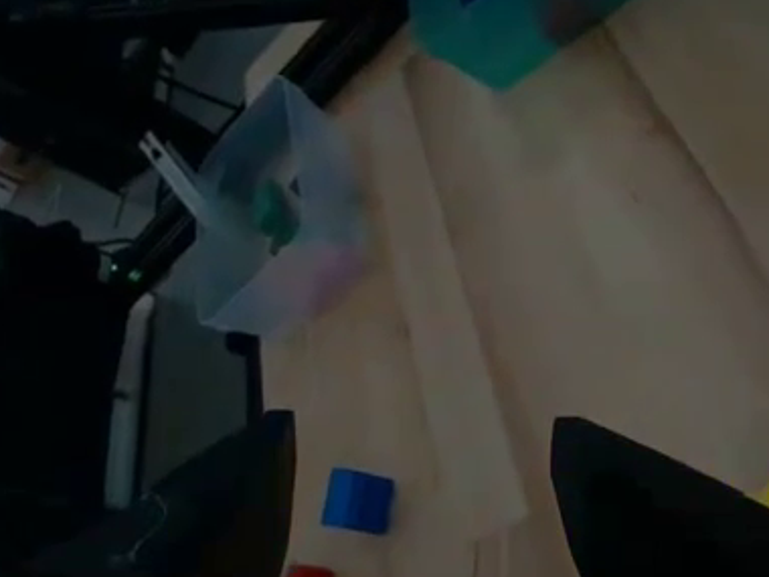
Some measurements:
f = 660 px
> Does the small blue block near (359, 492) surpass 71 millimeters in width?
no
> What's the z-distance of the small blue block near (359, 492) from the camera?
358 millimeters
